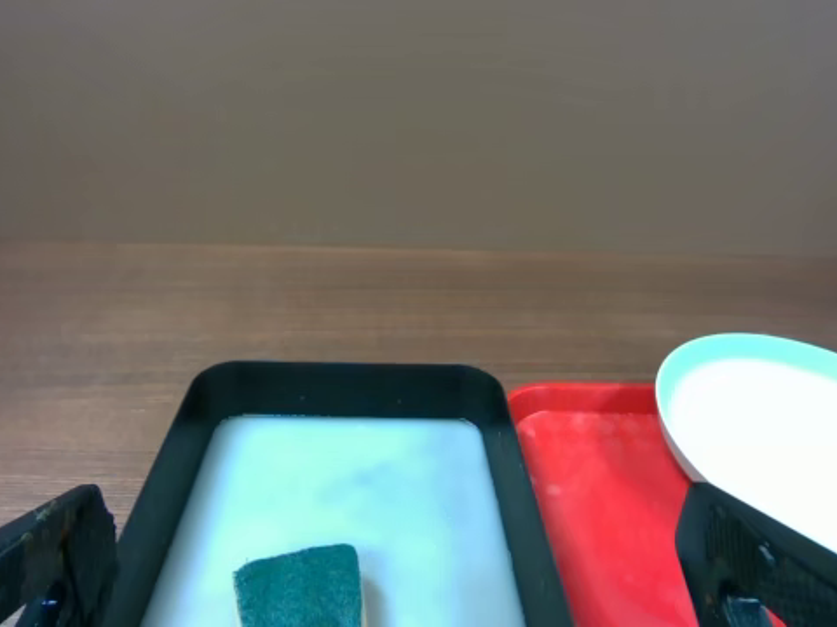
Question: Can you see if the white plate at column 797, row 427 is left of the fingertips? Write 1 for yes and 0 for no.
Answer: 0

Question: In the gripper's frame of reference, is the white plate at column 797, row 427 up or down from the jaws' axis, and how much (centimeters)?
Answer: down: 15.6 centimeters

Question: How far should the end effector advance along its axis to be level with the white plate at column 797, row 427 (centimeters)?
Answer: approximately 22.9 centimeters

